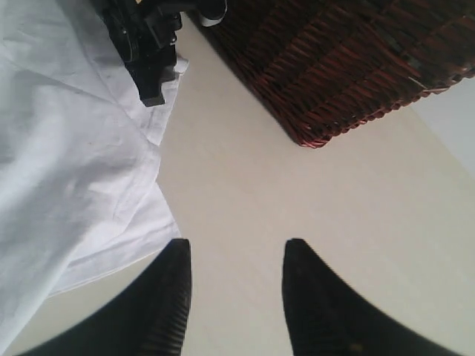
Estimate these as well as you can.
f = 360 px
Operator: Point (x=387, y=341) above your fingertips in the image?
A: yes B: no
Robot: B
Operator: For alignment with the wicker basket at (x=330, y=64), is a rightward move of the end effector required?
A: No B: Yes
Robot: B
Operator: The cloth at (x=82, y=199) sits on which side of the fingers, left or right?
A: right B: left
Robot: B
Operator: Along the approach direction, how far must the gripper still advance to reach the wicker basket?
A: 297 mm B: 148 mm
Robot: A
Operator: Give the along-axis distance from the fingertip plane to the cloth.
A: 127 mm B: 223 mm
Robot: B
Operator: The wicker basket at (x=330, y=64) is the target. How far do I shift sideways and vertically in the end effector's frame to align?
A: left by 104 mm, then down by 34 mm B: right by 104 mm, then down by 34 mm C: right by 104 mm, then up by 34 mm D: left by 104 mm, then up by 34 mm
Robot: C
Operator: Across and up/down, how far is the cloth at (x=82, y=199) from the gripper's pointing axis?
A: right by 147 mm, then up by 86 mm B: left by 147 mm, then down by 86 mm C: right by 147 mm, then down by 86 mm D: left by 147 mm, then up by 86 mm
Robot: B
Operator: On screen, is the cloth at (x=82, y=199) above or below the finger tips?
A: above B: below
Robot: A
